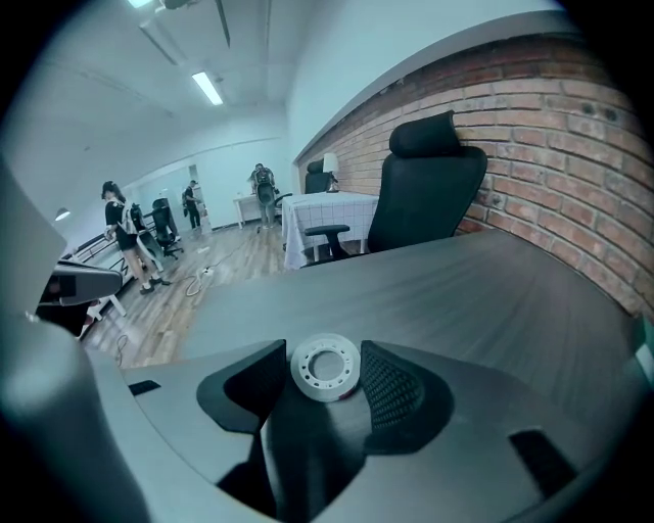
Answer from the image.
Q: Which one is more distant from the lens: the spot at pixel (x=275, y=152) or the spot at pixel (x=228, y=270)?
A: The spot at pixel (x=275, y=152)
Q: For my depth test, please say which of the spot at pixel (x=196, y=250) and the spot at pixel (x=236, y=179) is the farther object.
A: The spot at pixel (x=236, y=179)
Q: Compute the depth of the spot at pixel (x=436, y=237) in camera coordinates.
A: 0.53 m
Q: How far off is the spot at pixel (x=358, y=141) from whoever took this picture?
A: 1.09 m
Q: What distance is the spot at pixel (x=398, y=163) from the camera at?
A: 0.64 m
